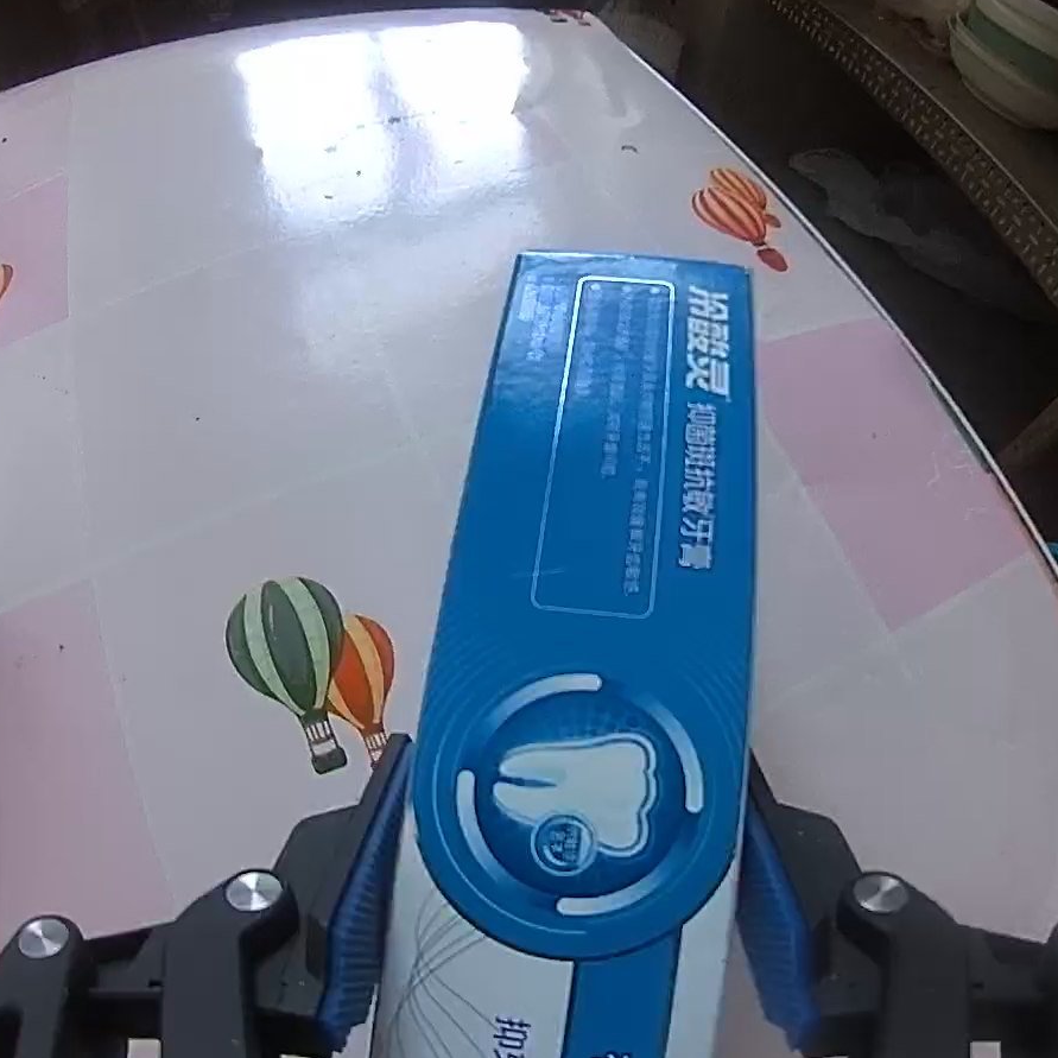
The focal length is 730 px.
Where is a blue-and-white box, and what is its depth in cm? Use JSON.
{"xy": [577, 778], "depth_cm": 9.4}
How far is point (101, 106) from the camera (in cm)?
24.1
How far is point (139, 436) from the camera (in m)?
0.182
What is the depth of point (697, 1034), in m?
0.079
